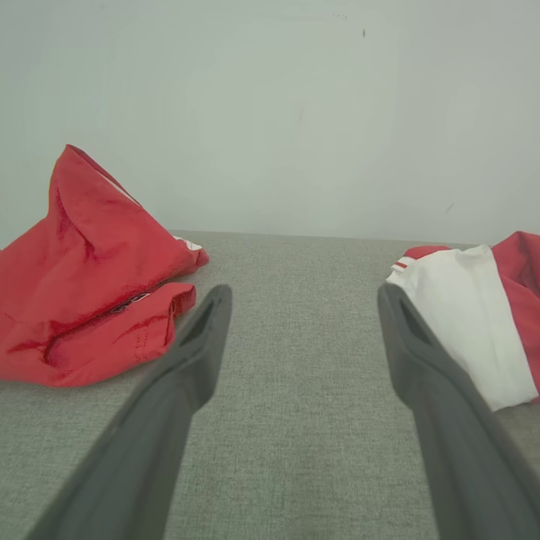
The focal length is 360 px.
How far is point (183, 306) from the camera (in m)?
0.289
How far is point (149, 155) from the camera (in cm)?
58.5
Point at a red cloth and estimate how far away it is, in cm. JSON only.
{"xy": [26, 324], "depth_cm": 23.2}
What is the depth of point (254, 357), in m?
0.262
